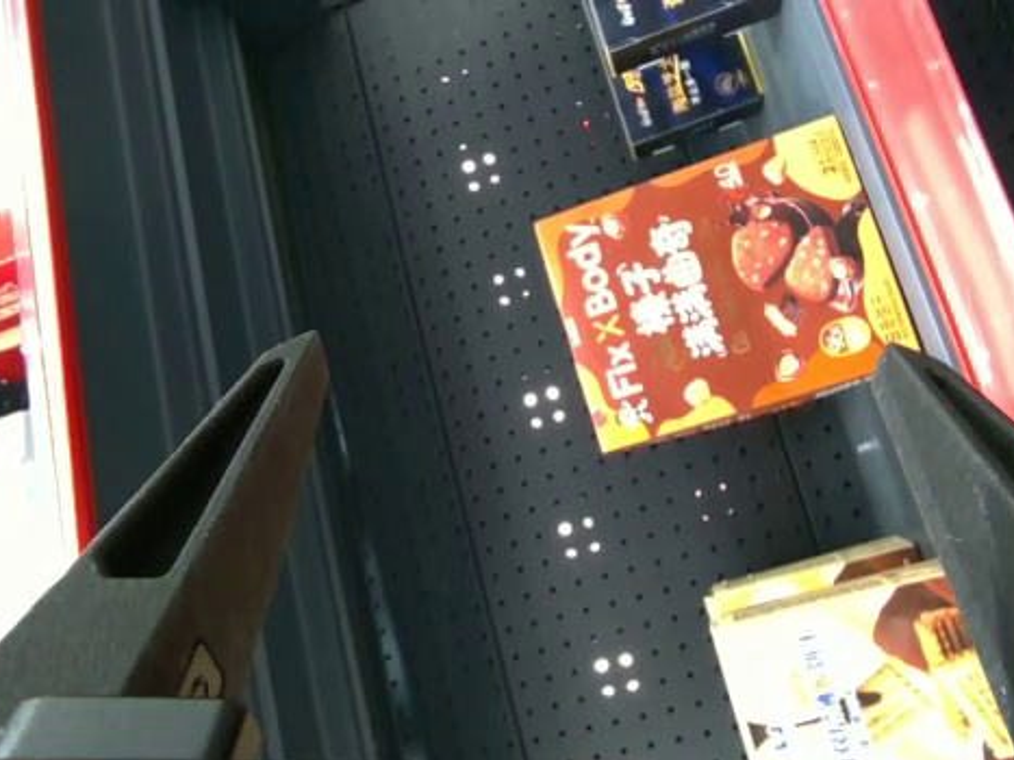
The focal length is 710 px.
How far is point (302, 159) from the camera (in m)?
0.687
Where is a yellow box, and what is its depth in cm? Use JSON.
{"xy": [860, 665], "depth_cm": 35.3}
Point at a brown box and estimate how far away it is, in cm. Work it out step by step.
Location: (732, 283)
Endpoints: (568, 345), (880, 236)
Size in pixels = sqrt((880 - 568)^2 + (345 - 236)^2) = 330 px
Real size: about 17.0 cm
Distance = focal length * real size / size in pixels = 710 * 17.0 / 330 = 36.6 cm
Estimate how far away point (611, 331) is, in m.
0.383
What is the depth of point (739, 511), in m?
0.572
